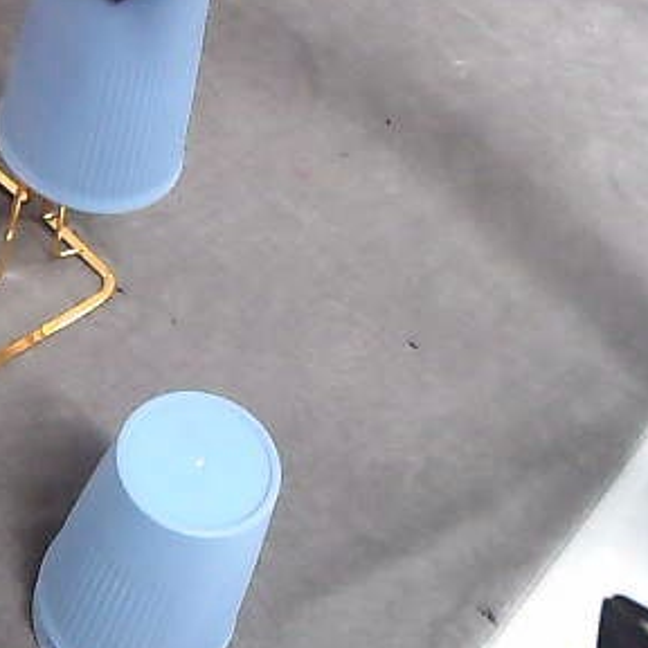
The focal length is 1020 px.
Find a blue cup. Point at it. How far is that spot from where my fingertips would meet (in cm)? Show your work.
Where the fingertips would meet: at (229, 630), depth ~ 12.3 cm
Blue cup: at (147, 570), depth ~ 34.1 cm
Forward = object depth - fingertip depth = 34.1 - 12.3 = 21.8 cm
Right of the fingertips ~ -2.6 cm
Down from the fingertips ~ 3.2 cm
Distance = sqrt(forward**2 + right**2 + down**2) = sqrt(21.8**2 + (-2.6)**2 + 3.2**2) = 22.2 cm
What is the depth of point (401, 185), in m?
0.654
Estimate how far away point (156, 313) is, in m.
0.540
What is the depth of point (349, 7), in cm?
75.4
